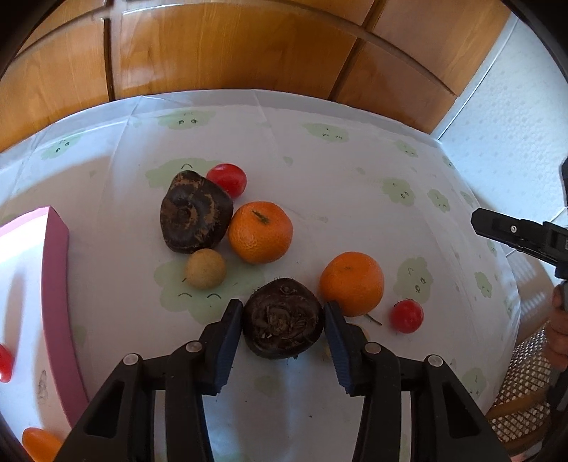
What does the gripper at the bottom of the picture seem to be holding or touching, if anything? It seems to have a dark purplish-brown round fruit between its two black fingertips.
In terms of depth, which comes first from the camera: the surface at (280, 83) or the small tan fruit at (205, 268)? small tan fruit at (205, 268)
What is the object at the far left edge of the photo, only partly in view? It is a white tray or box with a pink rim.
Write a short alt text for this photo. Robot gripper above a table of assorted fruit
